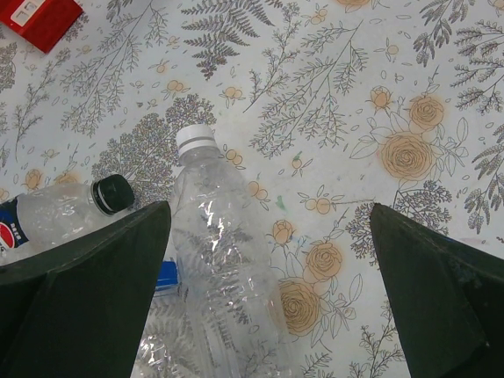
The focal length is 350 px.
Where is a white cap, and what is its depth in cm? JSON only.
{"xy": [191, 136], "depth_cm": 26.2}
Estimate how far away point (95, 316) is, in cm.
9.1
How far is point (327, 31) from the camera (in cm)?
31.7
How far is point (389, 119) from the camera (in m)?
0.285
